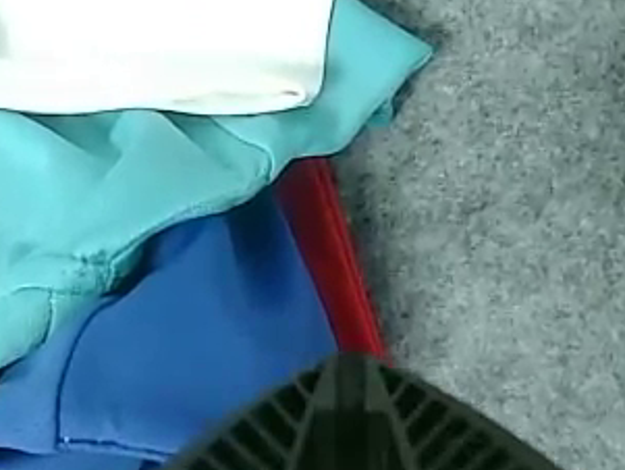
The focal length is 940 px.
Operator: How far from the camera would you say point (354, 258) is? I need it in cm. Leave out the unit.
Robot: 26.0
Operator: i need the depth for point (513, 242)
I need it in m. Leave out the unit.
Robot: 0.251
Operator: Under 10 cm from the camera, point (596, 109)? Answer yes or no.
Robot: No.
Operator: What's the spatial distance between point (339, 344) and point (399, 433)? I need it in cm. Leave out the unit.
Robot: 14.2
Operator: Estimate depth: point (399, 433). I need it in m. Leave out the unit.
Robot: 0.114
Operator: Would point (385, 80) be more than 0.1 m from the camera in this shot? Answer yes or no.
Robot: Yes.
